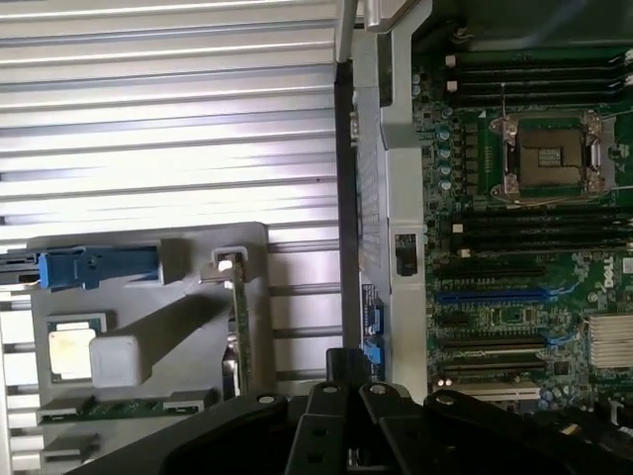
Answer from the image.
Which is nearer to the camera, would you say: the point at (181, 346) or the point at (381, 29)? The point at (381, 29)
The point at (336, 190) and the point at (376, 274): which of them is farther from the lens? The point at (336, 190)
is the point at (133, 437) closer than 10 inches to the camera No
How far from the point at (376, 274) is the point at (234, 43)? Roughly 10.1 inches
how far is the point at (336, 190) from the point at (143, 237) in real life Roughly 7.1 inches
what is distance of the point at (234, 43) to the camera Roughly 13.7 inches
